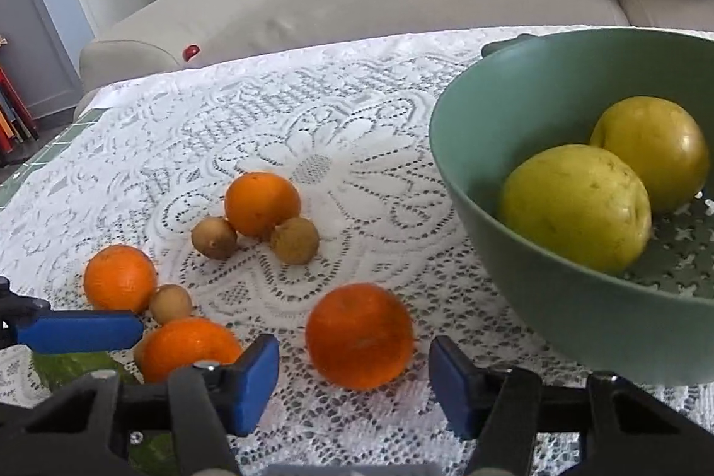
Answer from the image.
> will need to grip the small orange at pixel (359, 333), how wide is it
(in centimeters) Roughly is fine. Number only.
4
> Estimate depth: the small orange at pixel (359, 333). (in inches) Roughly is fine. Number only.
7
